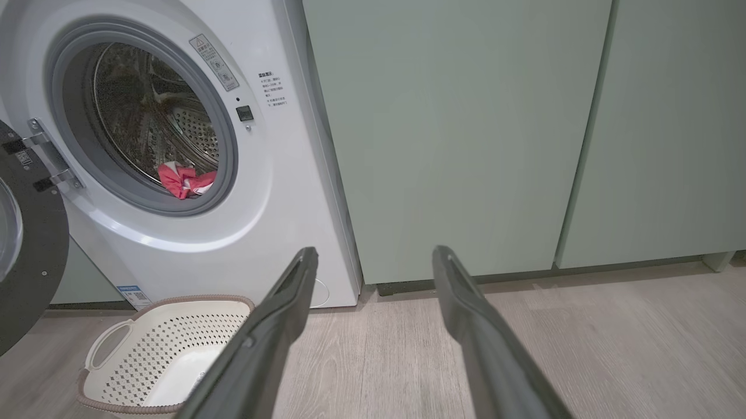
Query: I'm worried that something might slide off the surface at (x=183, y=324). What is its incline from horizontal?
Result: Roughly 80°
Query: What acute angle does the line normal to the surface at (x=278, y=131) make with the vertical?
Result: Roughly 88°
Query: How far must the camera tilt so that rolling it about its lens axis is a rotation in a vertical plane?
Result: Roughly 28°
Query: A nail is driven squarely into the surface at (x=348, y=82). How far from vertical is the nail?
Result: Roughly 89°
